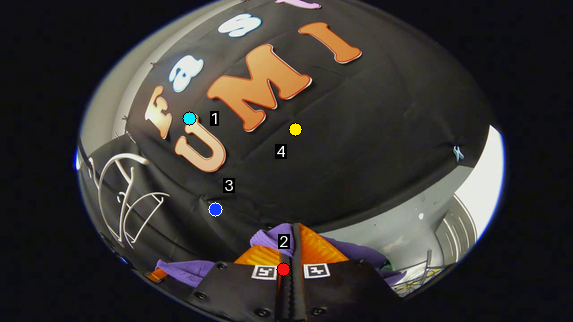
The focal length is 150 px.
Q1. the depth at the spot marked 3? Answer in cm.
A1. 89.9 cm

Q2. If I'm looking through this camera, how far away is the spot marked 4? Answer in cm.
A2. 61.5 cm

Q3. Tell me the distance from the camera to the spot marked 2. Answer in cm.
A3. 7.0 cm

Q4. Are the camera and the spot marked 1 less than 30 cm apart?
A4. No

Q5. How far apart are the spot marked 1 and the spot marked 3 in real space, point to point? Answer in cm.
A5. 71.7 cm

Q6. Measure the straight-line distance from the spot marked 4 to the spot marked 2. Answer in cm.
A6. 60.3 cm

